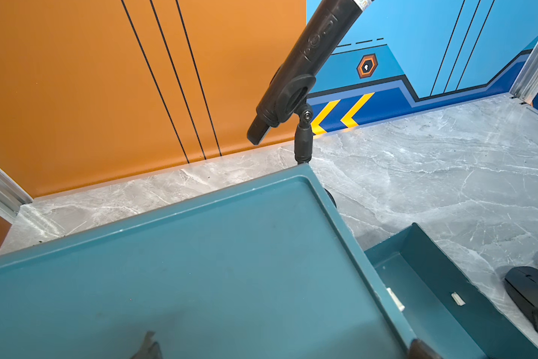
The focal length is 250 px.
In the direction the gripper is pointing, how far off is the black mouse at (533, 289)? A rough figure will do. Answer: 17 centimeters.
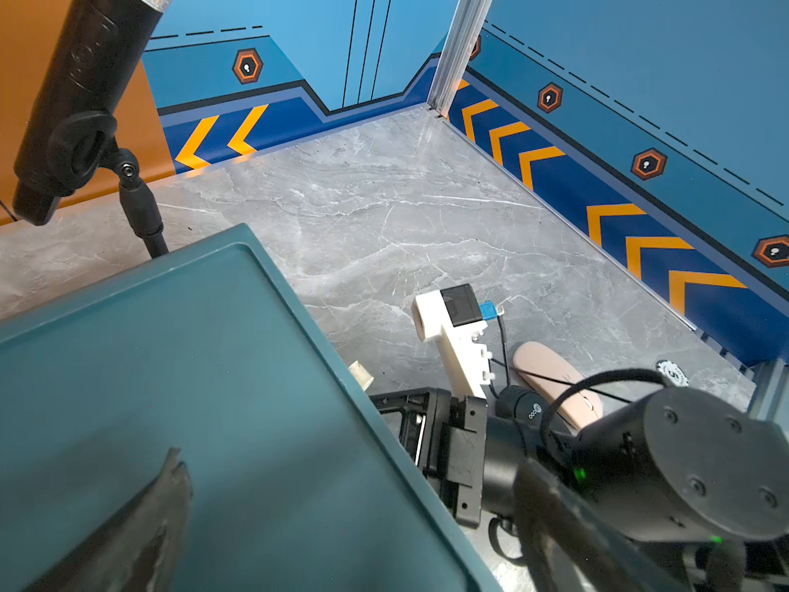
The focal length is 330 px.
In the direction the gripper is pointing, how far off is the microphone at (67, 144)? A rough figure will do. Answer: 15 centimeters.
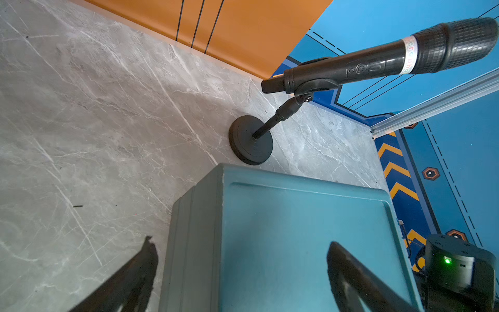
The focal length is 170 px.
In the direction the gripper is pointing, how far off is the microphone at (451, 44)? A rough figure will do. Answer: 13 centimeters.
